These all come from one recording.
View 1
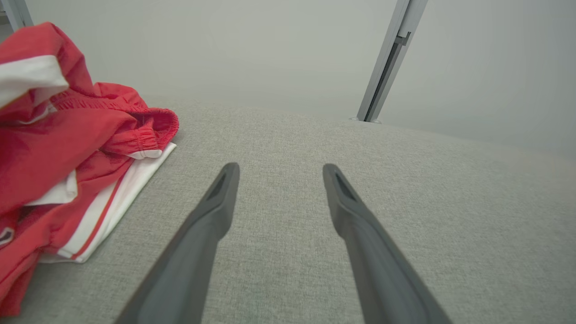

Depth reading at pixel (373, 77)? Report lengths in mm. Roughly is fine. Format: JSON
{"value_mm": 659}
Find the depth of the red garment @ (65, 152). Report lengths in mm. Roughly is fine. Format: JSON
{"value_mm": 161}
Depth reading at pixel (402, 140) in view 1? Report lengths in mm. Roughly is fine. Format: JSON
{"value_mm": 357}
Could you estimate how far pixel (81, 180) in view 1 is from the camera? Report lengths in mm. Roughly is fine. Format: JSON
{"value_mm": 178}
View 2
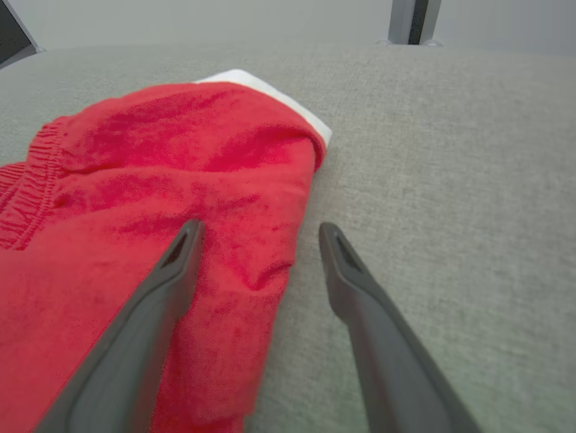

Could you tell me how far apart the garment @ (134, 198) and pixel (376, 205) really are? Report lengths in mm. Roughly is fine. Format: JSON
{"value_mm": 105}
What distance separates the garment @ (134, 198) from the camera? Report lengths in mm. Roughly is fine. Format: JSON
{"value_mm": 114}
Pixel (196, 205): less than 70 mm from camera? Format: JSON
{"value": false}
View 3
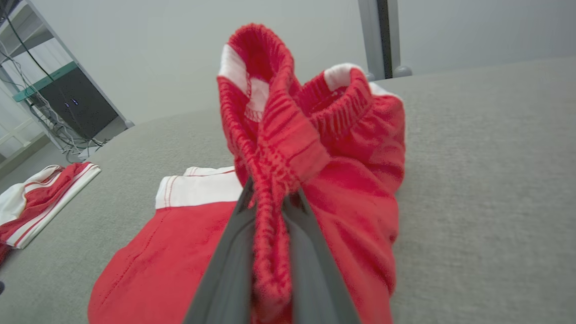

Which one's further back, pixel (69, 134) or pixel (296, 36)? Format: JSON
{"value": "pixel (69, 134)"}
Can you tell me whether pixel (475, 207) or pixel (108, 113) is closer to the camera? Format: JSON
{"value": "pixel (475, 207)"}
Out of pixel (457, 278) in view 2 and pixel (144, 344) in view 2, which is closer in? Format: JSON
{"value": "pixel (144, 344) in view 2"}
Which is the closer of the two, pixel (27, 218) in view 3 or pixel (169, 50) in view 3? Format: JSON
{"value": "pixel (27, 218) in view 3"}
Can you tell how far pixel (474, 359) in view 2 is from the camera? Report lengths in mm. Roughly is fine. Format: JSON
{"value_mm": 97}
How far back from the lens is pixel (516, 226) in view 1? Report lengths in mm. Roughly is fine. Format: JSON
{"value_mm": 234}
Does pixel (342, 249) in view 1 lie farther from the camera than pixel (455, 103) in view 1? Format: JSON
{"value": false}
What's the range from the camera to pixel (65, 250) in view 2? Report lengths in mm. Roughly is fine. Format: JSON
{"value_mm": 99}
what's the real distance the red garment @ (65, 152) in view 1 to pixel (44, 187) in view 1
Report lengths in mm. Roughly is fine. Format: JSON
{"value_mm": 28}
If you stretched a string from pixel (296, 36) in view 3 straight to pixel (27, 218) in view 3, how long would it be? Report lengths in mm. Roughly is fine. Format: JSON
{"value_mm": 616}
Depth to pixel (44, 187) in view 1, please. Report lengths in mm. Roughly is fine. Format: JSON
{"value_mm": 148}
